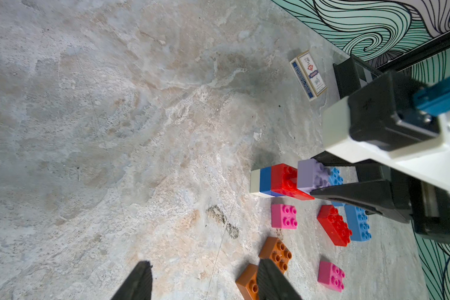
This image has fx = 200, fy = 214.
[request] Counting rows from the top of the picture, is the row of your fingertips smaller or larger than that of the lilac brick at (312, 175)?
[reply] larger
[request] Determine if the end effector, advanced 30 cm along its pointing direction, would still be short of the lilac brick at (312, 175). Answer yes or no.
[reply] no
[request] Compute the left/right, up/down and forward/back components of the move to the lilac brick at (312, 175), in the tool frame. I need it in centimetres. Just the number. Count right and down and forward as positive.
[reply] [13, 4, 14]
